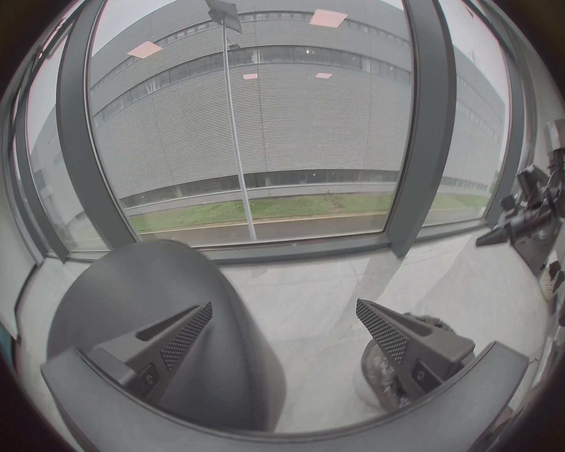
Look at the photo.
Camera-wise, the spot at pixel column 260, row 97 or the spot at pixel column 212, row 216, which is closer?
the spot at pixel column 260, row 97
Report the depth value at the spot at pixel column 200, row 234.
63.8 centimeters
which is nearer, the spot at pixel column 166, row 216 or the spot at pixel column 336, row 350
the spot at pixel column 336, row 350
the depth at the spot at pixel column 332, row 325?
44.5 centimeters
